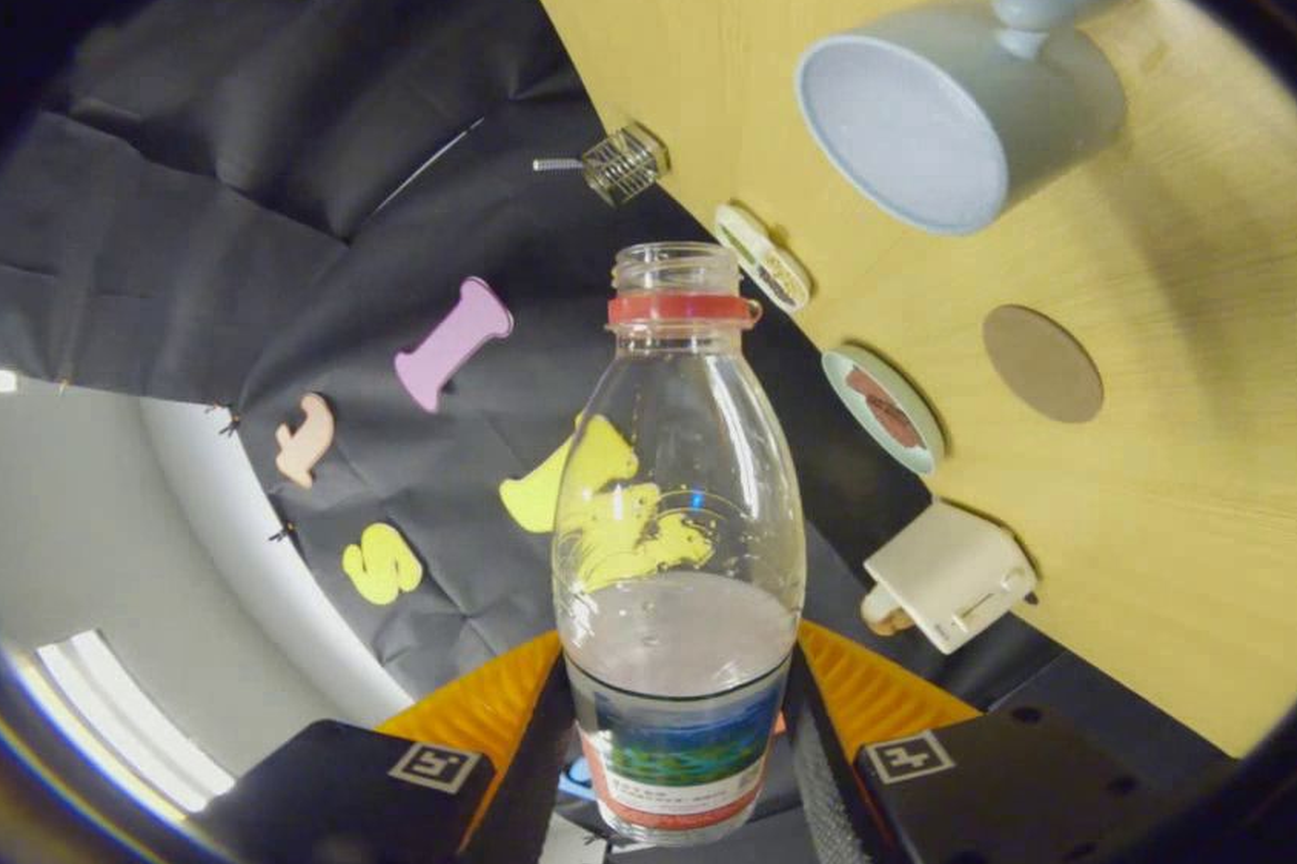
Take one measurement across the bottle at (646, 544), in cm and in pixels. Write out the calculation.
Real size: about 5.5 cm
Edge pixels: (553, 544), (804, 544)
Size in pixels = 804 - 553 = 251 px
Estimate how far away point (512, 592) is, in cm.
96.7
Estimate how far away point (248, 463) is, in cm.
119.4
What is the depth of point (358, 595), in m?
1.09
